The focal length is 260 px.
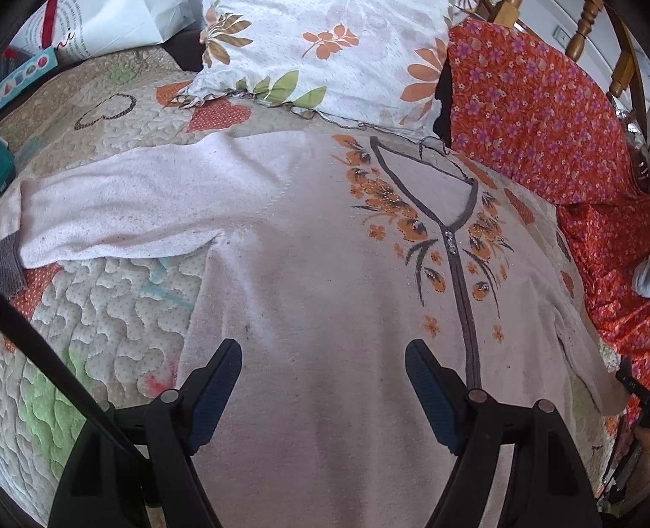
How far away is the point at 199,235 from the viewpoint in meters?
0.192

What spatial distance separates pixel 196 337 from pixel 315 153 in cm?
23.1

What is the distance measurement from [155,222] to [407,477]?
0.883 feet

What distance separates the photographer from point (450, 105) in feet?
1.317

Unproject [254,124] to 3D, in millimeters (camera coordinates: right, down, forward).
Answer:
(-90, -180, 291)

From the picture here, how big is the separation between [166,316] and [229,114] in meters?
0.275

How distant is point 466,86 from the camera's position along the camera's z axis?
1.182ft

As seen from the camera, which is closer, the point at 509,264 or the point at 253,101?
the point at 509,264

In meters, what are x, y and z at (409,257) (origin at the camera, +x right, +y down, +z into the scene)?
(0.075, -0.006, 0.224)

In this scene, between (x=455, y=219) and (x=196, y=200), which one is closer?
(x=196, y=200)

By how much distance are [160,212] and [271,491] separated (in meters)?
0.225

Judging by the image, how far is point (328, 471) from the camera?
4.51 inches

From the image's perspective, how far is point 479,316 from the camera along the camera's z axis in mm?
206

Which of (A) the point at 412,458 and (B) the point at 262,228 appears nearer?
(A) the point at 412,458

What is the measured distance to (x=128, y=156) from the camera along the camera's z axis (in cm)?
20.6

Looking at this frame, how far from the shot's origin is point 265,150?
27.1 cm

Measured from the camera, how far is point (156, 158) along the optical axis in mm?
217

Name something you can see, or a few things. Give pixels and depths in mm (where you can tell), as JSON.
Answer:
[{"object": "grey cuff", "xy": [5, 264]}, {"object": "wooden chair", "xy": [589, 27]}, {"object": "quilted bedspread", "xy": [115, 310], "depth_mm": 134}, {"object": "pale pink sweater", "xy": [310, 259], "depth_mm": 205}, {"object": "floral pillow", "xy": [327, 52], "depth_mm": 274}]
